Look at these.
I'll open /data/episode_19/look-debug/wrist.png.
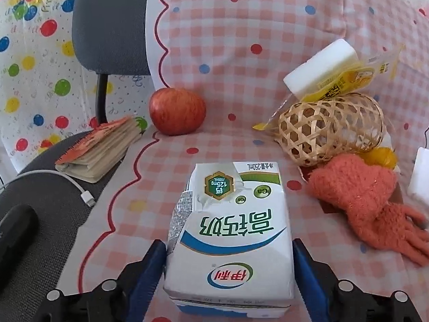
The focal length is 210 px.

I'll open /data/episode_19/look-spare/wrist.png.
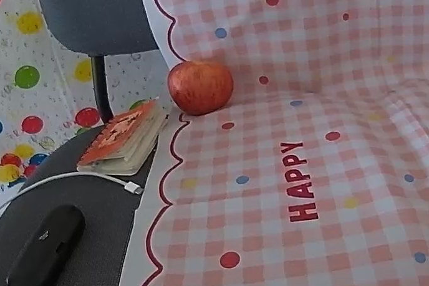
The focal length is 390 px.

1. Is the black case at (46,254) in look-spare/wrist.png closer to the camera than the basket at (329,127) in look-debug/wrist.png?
No
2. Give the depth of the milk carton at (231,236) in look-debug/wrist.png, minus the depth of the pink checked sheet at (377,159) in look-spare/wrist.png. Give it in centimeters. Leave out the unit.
-22.7
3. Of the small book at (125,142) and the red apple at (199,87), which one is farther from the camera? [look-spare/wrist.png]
red apple
